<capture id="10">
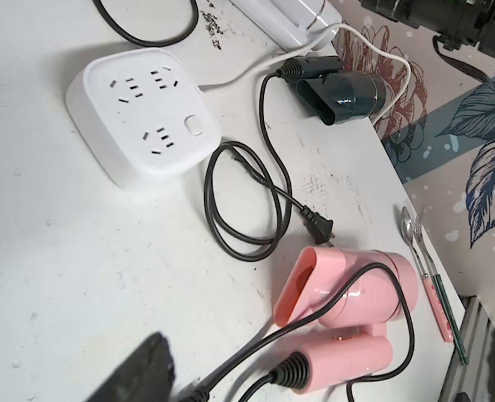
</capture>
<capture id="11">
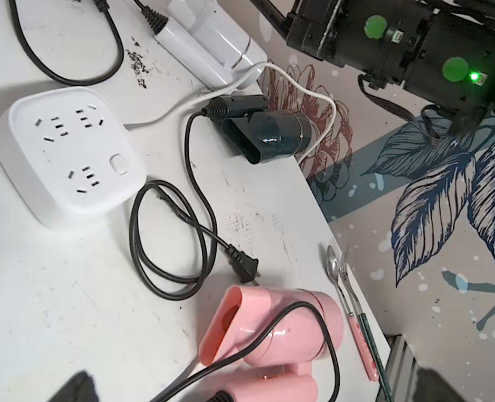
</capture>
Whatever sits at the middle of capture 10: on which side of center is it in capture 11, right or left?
Left
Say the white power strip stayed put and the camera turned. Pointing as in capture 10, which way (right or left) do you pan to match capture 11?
Right
